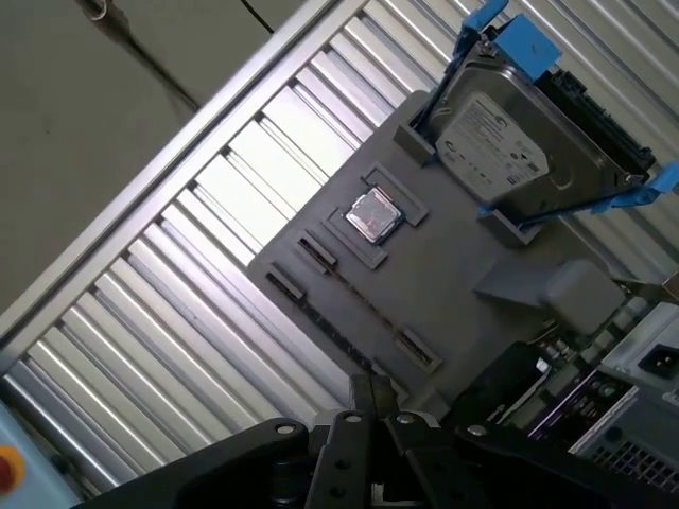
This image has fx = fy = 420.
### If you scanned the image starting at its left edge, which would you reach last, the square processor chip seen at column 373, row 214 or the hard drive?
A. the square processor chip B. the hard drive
B

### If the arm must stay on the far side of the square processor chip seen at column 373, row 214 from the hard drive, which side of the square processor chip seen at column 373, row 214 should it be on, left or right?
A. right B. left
B

